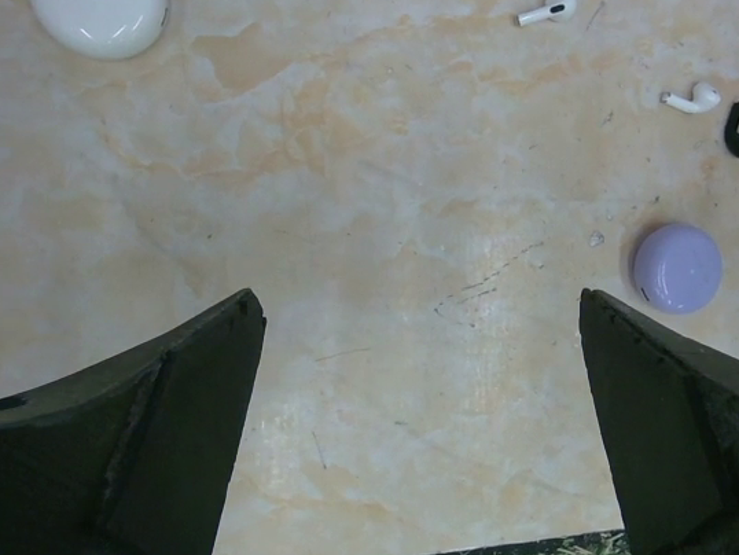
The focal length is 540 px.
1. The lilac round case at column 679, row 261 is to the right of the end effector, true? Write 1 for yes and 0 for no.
1
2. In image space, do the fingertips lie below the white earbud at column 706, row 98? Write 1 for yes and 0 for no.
1
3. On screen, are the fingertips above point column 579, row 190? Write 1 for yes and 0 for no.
0
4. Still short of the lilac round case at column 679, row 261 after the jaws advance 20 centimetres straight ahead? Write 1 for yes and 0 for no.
0
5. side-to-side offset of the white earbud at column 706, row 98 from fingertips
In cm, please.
Right by 15.7 centimetres
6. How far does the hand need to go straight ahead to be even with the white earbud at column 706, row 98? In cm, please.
~16.9 centimetres
